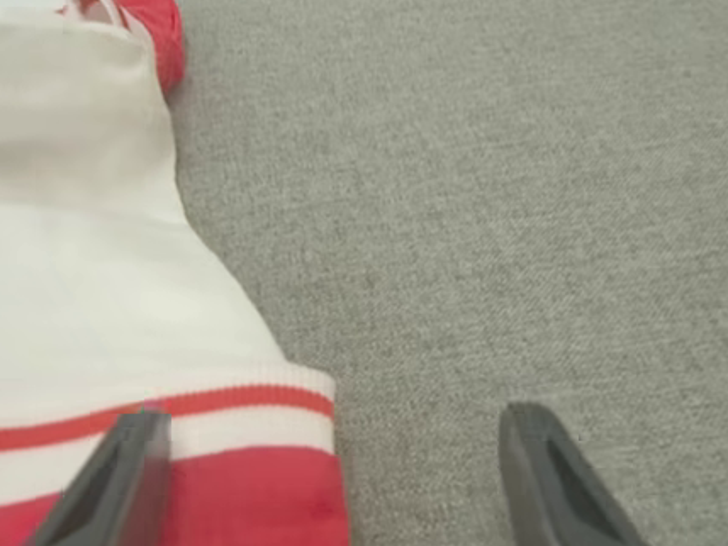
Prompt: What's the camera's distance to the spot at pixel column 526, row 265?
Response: 16.3 cm

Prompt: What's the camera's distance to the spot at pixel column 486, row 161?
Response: 19.1 cm

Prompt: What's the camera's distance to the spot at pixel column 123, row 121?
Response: 18.7 cm

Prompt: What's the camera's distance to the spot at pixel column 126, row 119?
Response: 18.8 cm

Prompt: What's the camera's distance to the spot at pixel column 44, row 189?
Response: 16.8 cm

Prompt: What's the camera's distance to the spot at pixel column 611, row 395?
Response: 13.7 cm

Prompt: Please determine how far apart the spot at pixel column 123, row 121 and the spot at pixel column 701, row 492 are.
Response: 13.9 cm

